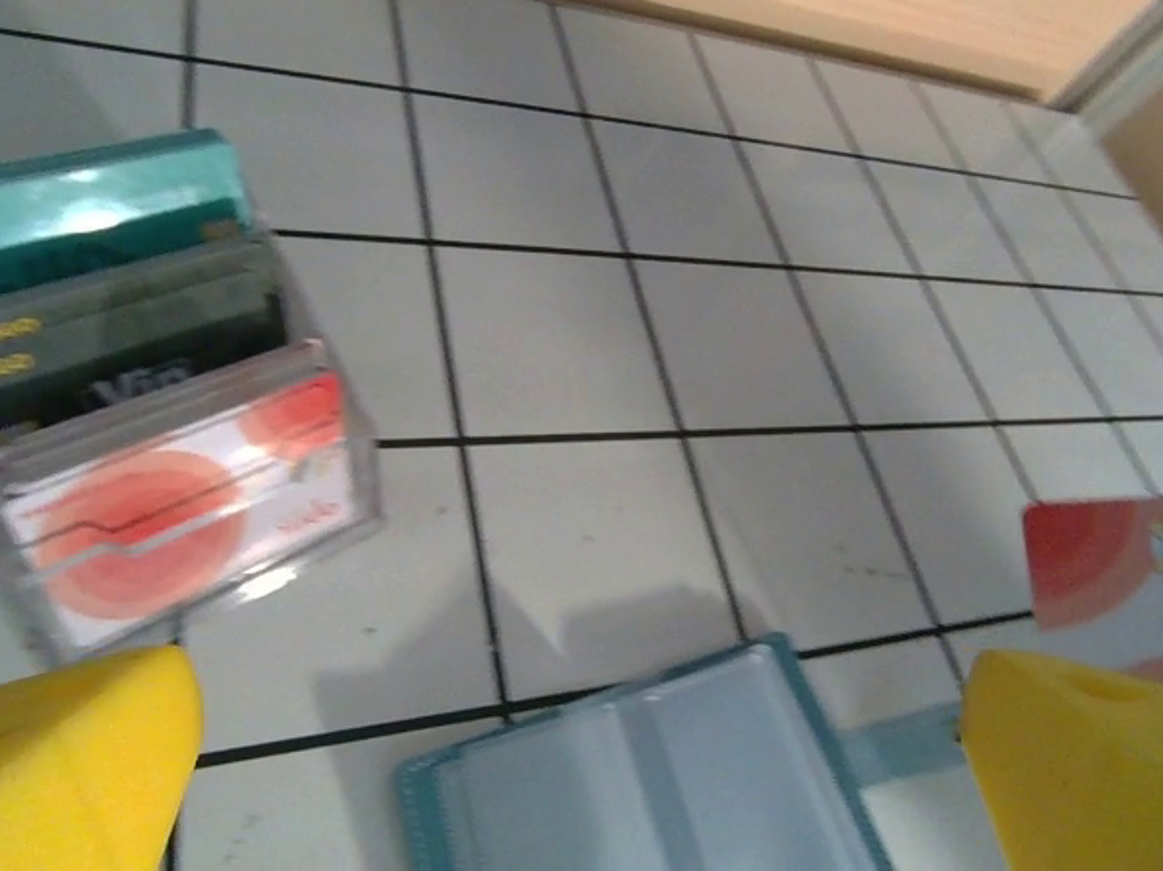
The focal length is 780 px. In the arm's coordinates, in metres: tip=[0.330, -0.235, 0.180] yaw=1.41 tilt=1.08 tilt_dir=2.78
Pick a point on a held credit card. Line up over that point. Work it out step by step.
Held credit card: at (1111, 558)
Going straight down, the gripper lands at: (372, 817)
Offset right in the picture ≈ 0.122 m
Offset up in the picture ≈ 0.039 m
Picture right, in the arm's axes = (cos(yaw), sin(yaw)) = (cos(1.41), sin(1.41)) = (0.160, 0.987)
Picture up, in the arm's axes = (-sin(yaw), cos(yaw)) = (-0.987, 0.160)
Move = offset right × picture right + offset up × picture up = 0.122 × (0.160, 0.987) + 0.039 × (-0.987, 0.160) = (-0.019, 0.127) m
Goal = tip + move = (0.330, -0.235) + (-0.019, 0.127) = (0.311, -0.108) m
Distance to move = √((-0.019)² + 0.127²) = 0.128 m
Lined up before moving (within 0.02 m)? 0.128 ≥ 0.02, so no
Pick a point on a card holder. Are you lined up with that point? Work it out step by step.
Card holder: at (670, 764)
Going straight down, the gripper lands at: (372, 817)
Offset right in the picture ≈ 0.095 m
Offset up in the picture ≈ 0.018 m
Picture right, in the arm's axes = (cos(yaw), sin(yaw)) = (cos(1.41), sin(1.41)) = (0.160, 0.987)
Picture up, in the arm's axes = (-sin(yaw), cos(yaw)) = (-0.987, 0.160)
Move = offset right × picture right + offset up × picture up = 0.095 × (0.160, 0.987) + 0.018 × (-0.987, 0.160) = (-0.003, 0.097) m
Goal = tip + move = (0.330, -0.235) + (-0.003, 0.097) = (0.327, -0.138) m
Distance to move = √((-0.003)² + 0.097²) = 0.097 m
Lined up (within 0.02 m)? 0.097 ≥ 0.02, so no
